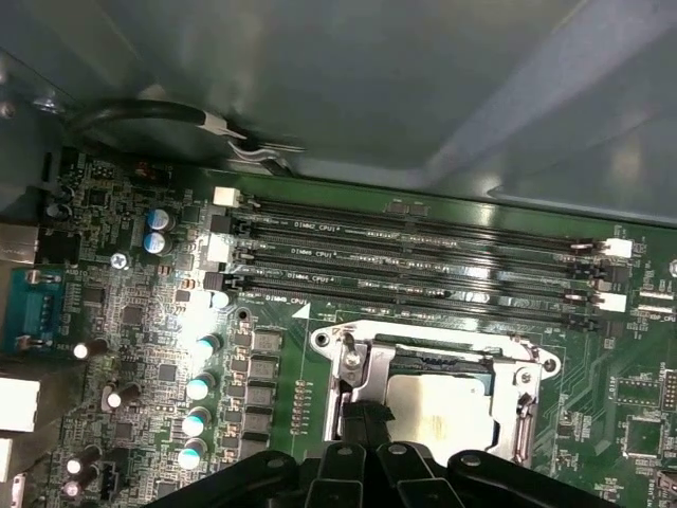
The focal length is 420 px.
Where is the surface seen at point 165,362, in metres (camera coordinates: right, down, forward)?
(-0.067, 0.041, 0.164)

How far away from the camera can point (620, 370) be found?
174mm

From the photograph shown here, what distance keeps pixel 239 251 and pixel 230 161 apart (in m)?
0.035

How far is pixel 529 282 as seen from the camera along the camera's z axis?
0.170 m

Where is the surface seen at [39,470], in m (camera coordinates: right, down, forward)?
(-0.110, 0.078, 0.153)

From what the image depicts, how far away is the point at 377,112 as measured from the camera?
0.107 meters

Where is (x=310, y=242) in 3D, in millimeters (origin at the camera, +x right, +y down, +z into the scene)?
(-10, -6, 166)

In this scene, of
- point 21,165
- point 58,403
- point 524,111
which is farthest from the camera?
point 58,403

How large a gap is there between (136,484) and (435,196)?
164mm

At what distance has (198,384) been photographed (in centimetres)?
15.6

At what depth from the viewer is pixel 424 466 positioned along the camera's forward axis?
0.342ft

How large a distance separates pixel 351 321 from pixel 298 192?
0.055 m

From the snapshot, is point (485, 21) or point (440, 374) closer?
point (485, 21)

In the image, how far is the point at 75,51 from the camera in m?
0.085

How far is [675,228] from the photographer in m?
0.176

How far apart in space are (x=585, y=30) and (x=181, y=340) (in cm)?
15.6

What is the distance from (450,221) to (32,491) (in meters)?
0.187

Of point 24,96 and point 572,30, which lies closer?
point 572,30

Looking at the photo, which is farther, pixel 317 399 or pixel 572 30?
pixel 317 399

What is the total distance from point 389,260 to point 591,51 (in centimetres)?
11.0

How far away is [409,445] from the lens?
11.6cm

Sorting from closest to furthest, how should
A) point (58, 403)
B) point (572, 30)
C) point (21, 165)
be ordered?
1. point (572, 30)
2. point (21, 165)
3. point (58, 403)

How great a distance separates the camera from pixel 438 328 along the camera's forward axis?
6.65 inches
